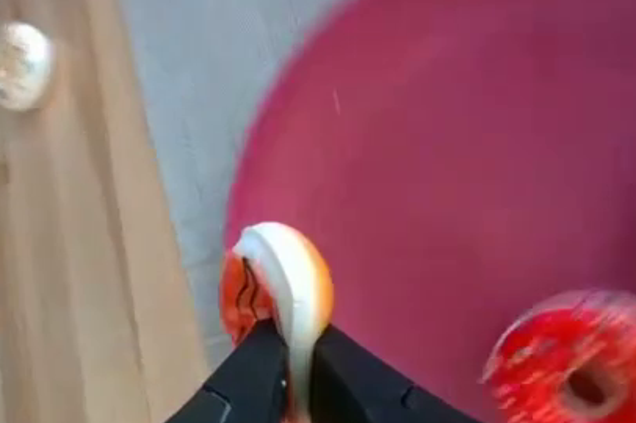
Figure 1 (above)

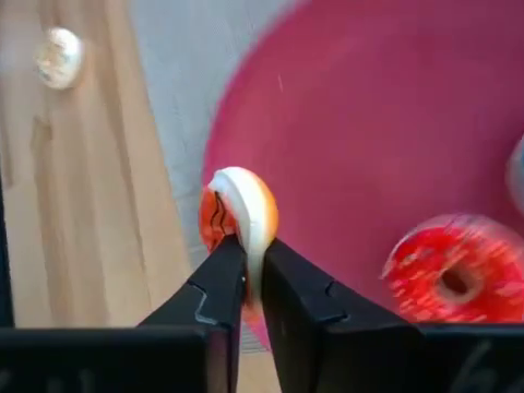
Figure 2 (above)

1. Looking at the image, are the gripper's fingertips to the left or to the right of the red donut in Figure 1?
left
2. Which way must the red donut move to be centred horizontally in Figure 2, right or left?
left
